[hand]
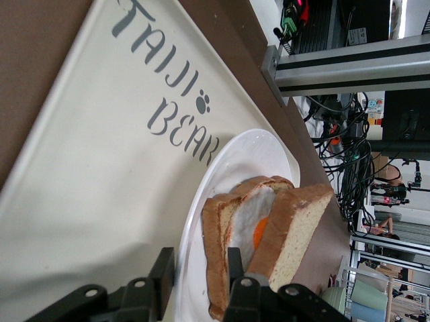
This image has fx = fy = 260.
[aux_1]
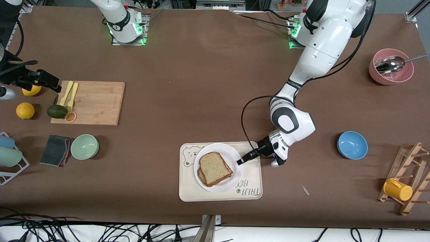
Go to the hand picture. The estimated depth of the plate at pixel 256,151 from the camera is 247 millimeters.
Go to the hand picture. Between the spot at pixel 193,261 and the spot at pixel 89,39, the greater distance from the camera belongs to the spot at pixel 193,261.
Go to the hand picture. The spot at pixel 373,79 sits 274 millimeters from the camera.
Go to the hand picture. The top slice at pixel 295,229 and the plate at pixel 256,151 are 80 millimeters apart.
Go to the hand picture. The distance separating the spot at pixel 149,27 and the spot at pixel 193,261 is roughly 171 millimeters.
